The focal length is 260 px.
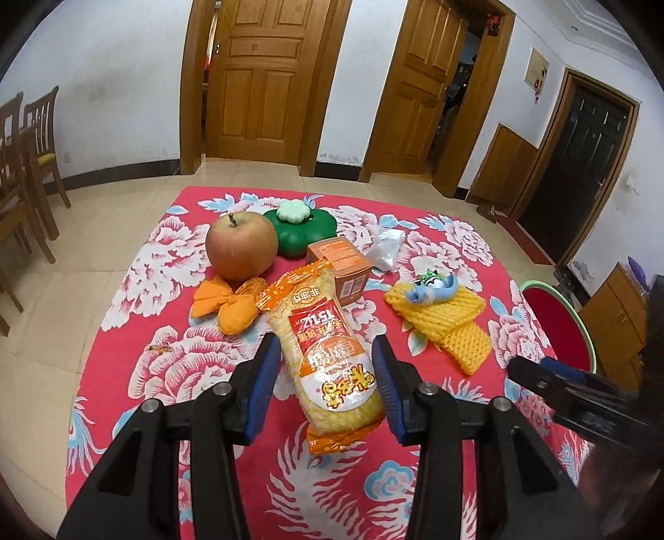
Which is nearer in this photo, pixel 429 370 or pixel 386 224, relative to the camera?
pixel 429 370

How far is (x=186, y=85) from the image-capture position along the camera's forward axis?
1085 mm

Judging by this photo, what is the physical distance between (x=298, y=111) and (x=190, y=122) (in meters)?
0.778

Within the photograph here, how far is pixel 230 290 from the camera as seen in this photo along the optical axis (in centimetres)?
22.2

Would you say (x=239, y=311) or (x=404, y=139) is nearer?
(x=239, y=311)

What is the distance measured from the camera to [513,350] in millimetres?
246

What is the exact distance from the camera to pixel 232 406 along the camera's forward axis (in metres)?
0.071

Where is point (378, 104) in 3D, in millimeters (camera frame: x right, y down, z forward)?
(341, -1184, 1462)

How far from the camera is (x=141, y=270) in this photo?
0.738 ft

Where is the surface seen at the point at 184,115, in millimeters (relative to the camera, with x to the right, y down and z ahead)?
(-949, -1045, 1236)

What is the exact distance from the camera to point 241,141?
172.7 centimetres

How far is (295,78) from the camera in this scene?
1.408 metres

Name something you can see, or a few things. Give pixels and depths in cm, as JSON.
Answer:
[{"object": "apple", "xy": [242, 245], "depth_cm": 20.9}, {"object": "green flower-shaped box", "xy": [301, 228], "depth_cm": 28.5}, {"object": "red flowered table", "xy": [174, 374], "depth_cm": 16.2}, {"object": "orange cloth bow", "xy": [225, 303], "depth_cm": 20.1}]

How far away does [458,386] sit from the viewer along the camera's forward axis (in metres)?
0.203

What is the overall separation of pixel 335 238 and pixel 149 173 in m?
1.925

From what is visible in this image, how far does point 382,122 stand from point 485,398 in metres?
1.855

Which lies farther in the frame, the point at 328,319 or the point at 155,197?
the point at 155,197

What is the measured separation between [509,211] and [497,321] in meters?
2.853
